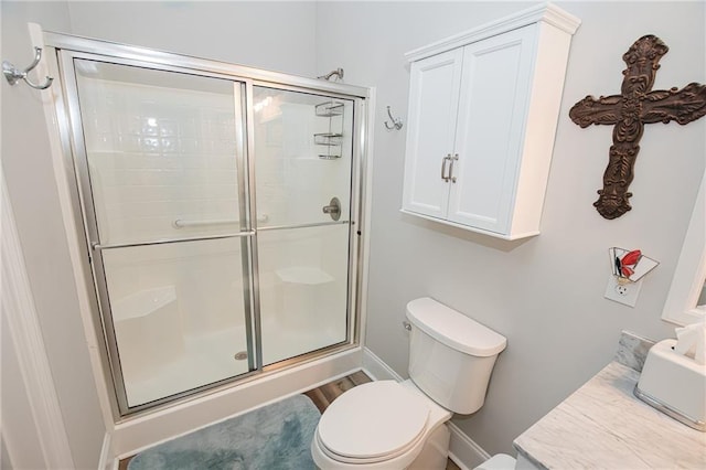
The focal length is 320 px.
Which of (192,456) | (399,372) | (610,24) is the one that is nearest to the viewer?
(610,24)

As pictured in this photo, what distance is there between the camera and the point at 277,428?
1.75 meters

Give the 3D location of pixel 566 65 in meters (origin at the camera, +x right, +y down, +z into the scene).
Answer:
(0.68, -0.54, 1.04)

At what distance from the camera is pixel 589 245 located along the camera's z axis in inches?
41.6

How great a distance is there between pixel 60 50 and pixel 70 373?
1173mm

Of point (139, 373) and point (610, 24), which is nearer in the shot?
point (610, 24)

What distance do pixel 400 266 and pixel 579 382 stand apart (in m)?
0.94

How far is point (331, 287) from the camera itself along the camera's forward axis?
239 cm

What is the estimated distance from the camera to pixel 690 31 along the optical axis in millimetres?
815

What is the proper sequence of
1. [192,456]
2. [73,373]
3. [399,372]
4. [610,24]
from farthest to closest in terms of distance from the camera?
[399,372] > [192,456] > [73,373] > [610,24]

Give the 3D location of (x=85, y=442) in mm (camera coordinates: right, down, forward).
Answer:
(-1023, 795, 1239)

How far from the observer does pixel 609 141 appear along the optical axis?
98cm

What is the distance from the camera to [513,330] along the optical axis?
1306mm

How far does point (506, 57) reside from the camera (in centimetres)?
103

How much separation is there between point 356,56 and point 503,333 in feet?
5.66

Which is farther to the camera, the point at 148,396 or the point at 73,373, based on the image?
the point at 148,396

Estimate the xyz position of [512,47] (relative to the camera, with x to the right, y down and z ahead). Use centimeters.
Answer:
(50, -59, 102)

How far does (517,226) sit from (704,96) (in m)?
0.53

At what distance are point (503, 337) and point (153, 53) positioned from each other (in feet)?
6.06

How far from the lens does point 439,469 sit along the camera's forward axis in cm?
147

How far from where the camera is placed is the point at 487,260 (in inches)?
53.9

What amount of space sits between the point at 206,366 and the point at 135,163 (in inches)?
52.1

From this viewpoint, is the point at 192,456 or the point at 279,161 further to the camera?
the point at 279,161
